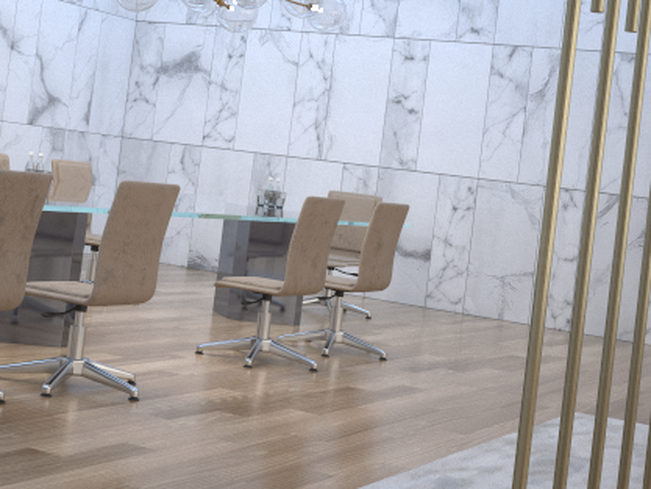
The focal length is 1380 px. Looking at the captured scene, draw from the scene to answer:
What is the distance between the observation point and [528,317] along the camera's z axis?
1267 cm

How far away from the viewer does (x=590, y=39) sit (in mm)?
12417

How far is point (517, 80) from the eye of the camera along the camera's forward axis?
12.7m

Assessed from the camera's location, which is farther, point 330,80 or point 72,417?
point 330,80

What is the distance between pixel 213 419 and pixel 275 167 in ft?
25.6

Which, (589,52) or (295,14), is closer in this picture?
(295,14)

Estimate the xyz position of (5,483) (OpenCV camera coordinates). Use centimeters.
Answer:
(-105, 78, 457)

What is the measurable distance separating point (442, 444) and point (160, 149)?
861cm

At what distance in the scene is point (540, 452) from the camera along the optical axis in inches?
248

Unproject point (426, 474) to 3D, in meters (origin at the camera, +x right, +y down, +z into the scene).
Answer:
(0.39, 0.88, 5.51)

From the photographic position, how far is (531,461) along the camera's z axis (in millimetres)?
6058

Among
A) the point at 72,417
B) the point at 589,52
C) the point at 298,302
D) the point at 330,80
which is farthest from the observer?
the point at 330,80

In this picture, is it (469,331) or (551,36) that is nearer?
(469,331)

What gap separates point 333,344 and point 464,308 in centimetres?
420

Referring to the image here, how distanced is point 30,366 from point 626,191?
4290 millimetres

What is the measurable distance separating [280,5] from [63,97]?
7.75 feet

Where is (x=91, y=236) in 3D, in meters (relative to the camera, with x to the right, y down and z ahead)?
(-1.73, -0.06, 10.16)

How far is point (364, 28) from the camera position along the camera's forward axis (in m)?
13.4

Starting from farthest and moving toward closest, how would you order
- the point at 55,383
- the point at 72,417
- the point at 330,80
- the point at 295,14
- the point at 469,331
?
1. the point at 330,80
2. the point at 469,331
3. the point at 295,14
4. the point at 55,383
5. the point at 72,417

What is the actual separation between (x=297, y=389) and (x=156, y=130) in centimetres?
756

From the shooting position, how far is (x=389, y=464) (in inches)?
224

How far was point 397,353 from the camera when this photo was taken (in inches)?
368

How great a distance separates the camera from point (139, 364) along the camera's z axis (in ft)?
24.4
